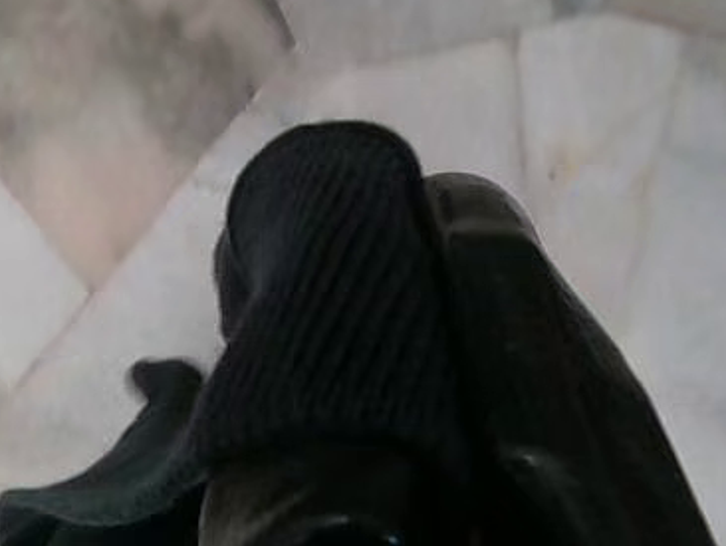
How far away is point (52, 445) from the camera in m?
0.657

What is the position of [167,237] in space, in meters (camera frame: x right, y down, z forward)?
(-0.171, -0.031, 0.692)

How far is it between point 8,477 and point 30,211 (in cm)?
22.8

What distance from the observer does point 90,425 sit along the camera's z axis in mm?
661

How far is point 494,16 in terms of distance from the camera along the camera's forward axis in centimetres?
74.3

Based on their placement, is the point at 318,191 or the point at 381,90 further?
the point at 381,90

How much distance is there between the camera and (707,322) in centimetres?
70.5

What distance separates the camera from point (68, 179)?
0.698 m

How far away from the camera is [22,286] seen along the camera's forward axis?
0.680 m

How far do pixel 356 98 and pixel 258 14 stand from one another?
0.121m

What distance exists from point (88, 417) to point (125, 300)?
0.103 metres

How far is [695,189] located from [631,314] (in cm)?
12.6

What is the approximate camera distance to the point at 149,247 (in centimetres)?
69.0

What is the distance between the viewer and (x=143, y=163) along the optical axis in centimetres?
70.3

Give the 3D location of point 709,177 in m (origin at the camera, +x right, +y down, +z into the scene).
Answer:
(0.301, -0.084, 0.726)

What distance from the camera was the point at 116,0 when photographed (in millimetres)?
729

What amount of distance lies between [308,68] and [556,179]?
0.792ft

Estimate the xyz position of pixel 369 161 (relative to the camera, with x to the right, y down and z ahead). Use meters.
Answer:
(0.001, -0.010, 0.074)

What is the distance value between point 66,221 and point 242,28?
0.238 metres

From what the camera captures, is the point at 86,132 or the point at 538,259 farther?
the point at 86,132
